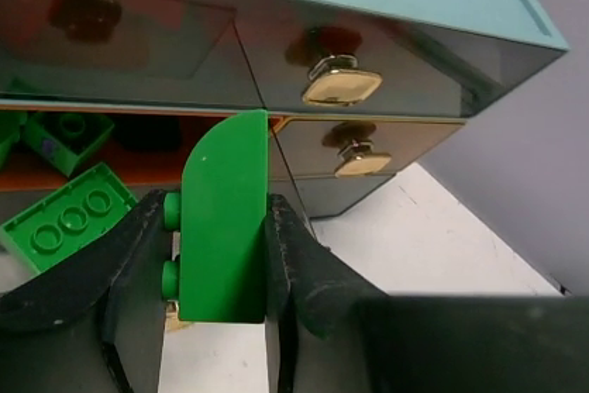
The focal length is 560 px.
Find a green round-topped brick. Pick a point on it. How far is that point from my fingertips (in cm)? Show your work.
Where the fingertips would meet: at (217, 205), depth ≈ 14.9 cm
Green round-topped brick: at (231, 182), depth ≈ 12.4 cm
Ahead = object depth - fingertip depth = 12.4 - 14.9 = -2.5 cm
Right of the fingertips ≈ 0.4 cm
Down from the fingertips ≈ -0.8 cm
Distance = √(ahead² + right² + down²) = √((-2.5)² + 0.4² + (-0.8)²) = 2.7 cm
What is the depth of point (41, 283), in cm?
8.5
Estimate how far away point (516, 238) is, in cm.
63.2
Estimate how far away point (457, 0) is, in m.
0.29
